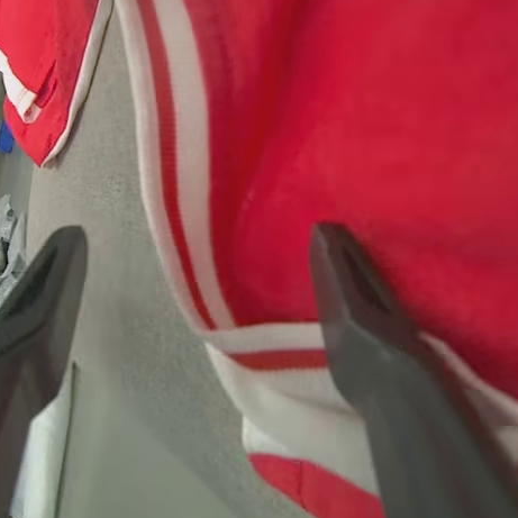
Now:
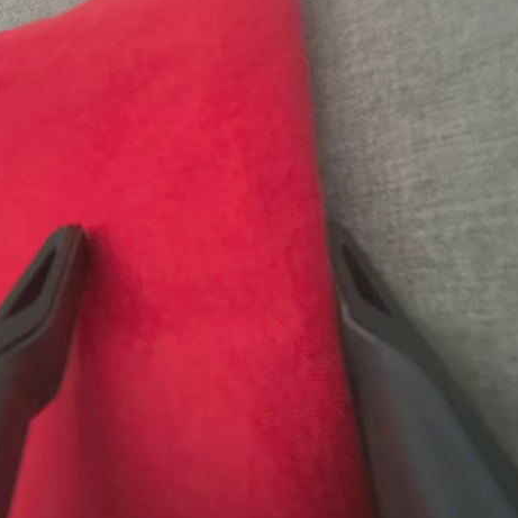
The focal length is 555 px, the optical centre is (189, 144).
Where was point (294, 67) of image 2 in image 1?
out of view
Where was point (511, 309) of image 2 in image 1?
out of view
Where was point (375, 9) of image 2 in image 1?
out of view
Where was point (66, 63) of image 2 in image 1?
out of view
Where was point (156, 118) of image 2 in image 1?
out of view
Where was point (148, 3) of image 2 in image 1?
out of view
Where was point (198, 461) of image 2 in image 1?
out of view
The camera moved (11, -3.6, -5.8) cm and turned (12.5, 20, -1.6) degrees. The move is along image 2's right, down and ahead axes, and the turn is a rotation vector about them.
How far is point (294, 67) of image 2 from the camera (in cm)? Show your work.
Match in image 1: out of view, so can't triangulate
Estimated depth ≈ 9.0 cm
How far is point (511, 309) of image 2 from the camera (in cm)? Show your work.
Match in image 1: out of view, so can't triangulate
Estimated depth ≈ 6.7 cm
